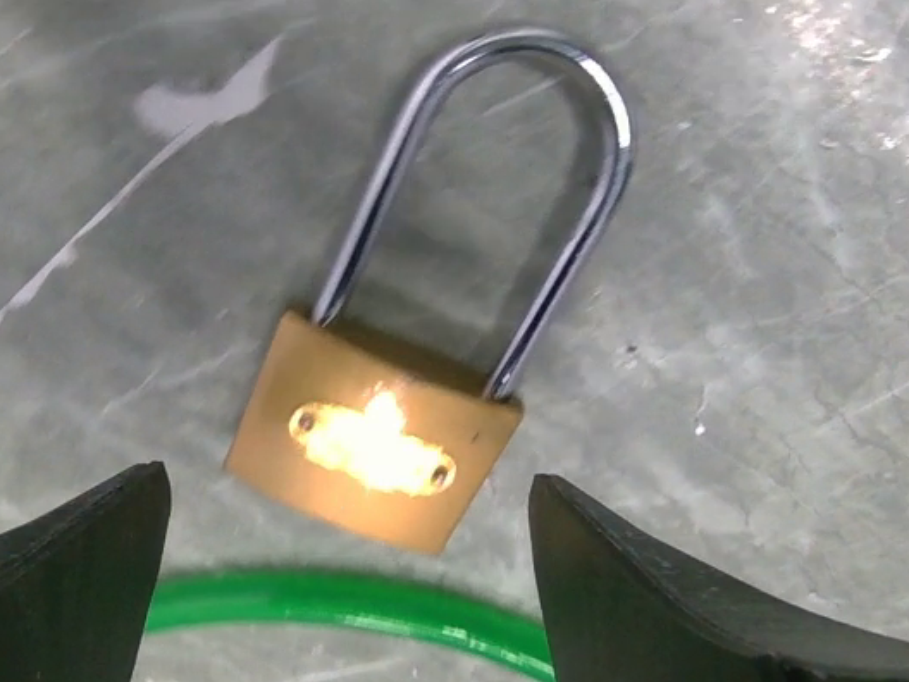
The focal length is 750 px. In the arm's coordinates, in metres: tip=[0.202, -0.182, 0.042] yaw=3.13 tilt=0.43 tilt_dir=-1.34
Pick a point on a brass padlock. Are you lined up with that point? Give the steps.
Brass padlock: pixel (374, 433)
Going straight down, the gripper lands at: (362, 444)
Gap right in the image ≈ 0.003 m
Gap up in the image ≈ 0.003 m
Image right, in the arm's axes = (cos(yaw), sin(yaw)) = (cos(3.13), sin(3.13)) = (-1.000, 0.012)
Image up, in the arm's axes = (-sin(yaw), cos(yaw)) = (-0.012, -1.000)
Move = gap right × image right + gap up × image up = 0.003 × (-1.000, 0.012) + 0.003 × (-0.012, -1.000) = (-0.003, -0.003) m
New position = tip + move = (0.202, -0.182) + (-0.003, -0.003) = (0.199, -0.185) m
Length of the move = √((-0.003)² + (-0.003)²) = 0.004 m
Lined up (within 0.02 m)? 0.004 < 0.02, so yes
